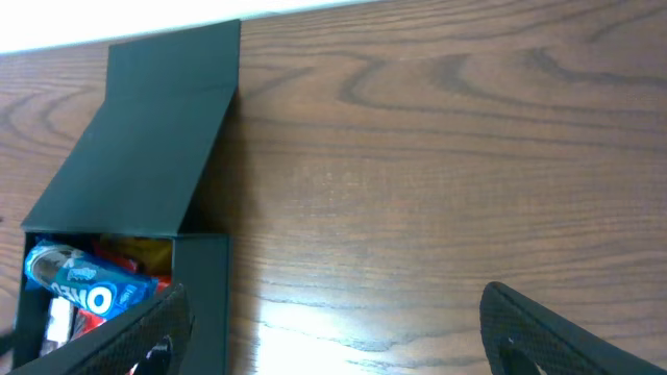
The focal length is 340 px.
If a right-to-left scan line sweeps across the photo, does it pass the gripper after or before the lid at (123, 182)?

before

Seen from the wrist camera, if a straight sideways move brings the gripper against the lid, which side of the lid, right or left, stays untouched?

left

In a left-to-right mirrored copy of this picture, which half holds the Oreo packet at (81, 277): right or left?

right

